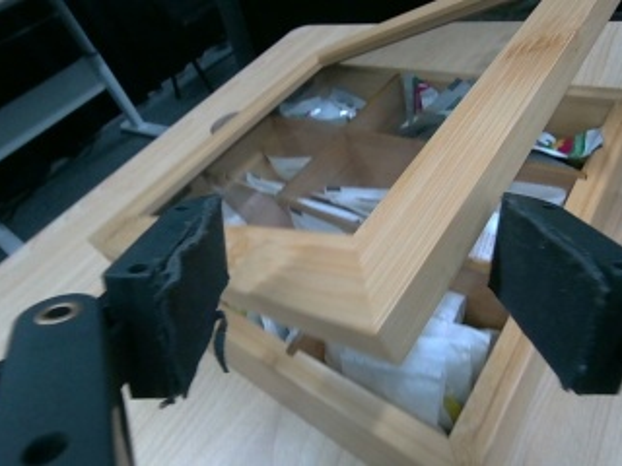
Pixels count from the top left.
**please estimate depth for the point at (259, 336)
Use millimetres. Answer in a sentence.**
Judging by eye, the point at (259, 336) is 183mm from the camera.

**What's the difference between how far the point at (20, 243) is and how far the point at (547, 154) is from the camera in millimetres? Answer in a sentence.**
The camera's distance to the point at (20, 243) is greater than its distance to the point at (547, 154) by 1464mm.

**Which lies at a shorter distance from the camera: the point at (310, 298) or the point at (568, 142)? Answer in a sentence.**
Of the two, the point at (310, 298) and the point at (568, 142), the one nearest the camera is the point at (310, 298).

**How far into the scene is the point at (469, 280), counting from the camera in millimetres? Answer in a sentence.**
Along the camera's viewing axis, the point at (469, 280) is 183mm out.

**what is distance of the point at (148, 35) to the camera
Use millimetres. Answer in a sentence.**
From where the picture was taken, the point at (148, 35) is about 2185mm away.

